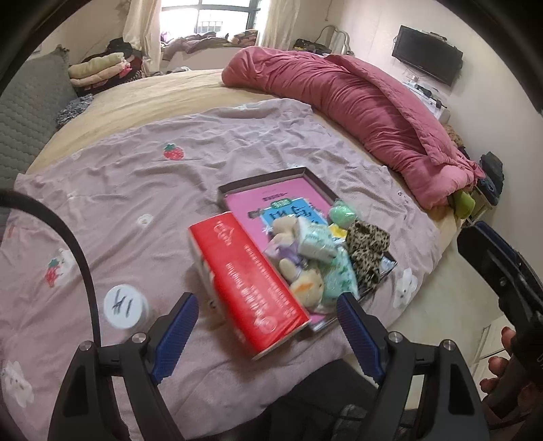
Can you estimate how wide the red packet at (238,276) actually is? 74 millimetres
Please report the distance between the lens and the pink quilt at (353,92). 635 millimetres
